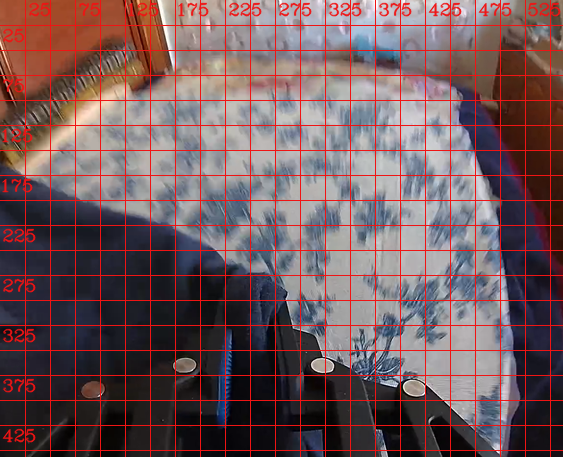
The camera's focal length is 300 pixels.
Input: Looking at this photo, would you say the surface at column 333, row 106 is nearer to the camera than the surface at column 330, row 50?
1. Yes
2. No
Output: 1. Yes
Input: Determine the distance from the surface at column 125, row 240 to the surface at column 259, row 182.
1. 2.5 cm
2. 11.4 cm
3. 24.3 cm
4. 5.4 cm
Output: 2. 11.4 cm
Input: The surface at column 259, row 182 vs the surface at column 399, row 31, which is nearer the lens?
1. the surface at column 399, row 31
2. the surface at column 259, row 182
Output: 2. the surface at column 259, row 182
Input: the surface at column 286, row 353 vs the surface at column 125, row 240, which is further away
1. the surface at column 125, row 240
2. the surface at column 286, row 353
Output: 1. the surface at column 125, row 240
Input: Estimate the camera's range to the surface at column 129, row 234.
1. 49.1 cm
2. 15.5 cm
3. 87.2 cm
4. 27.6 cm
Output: 2. 15.5 cm
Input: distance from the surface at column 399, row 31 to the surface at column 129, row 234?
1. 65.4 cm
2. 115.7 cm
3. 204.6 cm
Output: 3. 204.6 cm
